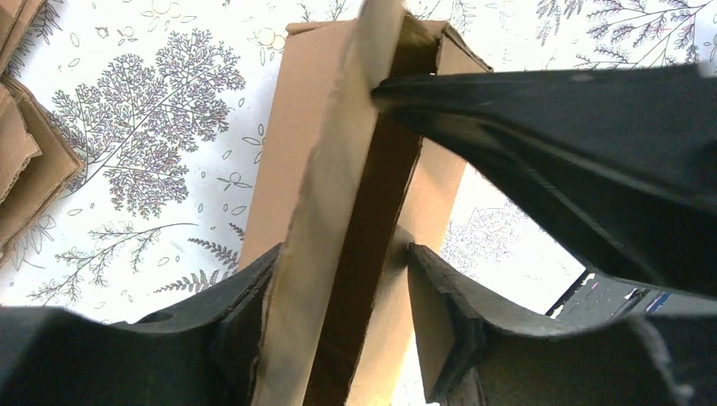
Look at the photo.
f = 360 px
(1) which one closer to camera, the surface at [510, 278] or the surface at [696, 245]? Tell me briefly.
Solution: The surface at [696, 245] is closer to the camera.
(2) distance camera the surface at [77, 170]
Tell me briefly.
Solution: Looks like 7 inches.
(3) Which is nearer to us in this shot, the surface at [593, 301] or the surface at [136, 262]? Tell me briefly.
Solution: Closer: the surface at [136, 262]
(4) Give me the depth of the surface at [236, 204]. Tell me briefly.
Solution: That's 9 inches.
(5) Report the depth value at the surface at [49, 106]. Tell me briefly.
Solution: The camera is 8 inches from the surface at [49, 106].
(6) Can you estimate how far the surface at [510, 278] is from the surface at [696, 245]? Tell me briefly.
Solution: They're about 8 inches apart.
